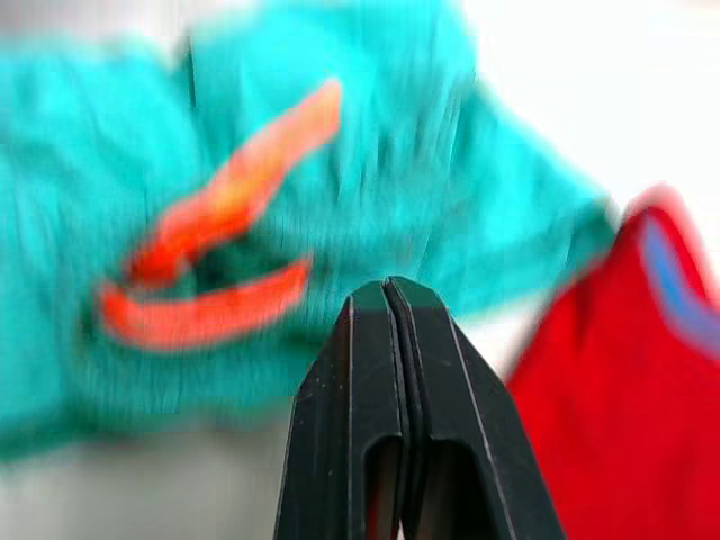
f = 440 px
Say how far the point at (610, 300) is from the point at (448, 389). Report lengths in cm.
approx. 14.3 centimeters
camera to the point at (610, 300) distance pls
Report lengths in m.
approx. 0.174 meters
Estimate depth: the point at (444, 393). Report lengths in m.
approx. 0.060 meters
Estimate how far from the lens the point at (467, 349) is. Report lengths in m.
approx. 0.069 meters
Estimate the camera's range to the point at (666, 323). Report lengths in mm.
approx. 177 millimeters
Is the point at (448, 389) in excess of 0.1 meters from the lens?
no
